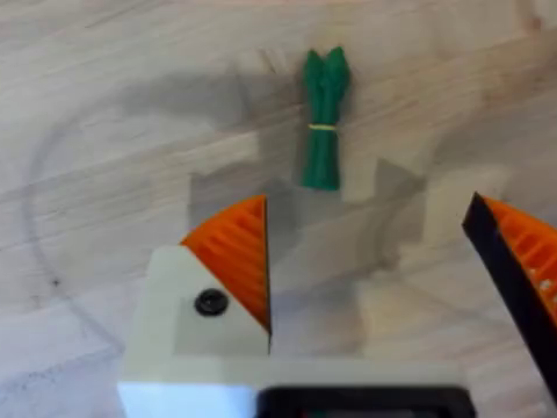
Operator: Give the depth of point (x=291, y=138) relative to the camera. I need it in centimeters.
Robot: 33.9
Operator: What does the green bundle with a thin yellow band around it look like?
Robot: It looks like a toy bunch of asparagus.
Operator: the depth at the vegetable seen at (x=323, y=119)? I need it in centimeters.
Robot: 32.4
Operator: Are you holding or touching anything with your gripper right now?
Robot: No, my gripper is open and isn't holding or touching anything.
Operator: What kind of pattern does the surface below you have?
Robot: Pale wood grain
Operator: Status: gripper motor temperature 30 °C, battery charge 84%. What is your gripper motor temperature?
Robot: 30 °C
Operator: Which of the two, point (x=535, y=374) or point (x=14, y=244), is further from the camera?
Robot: point (x=535, y=374)
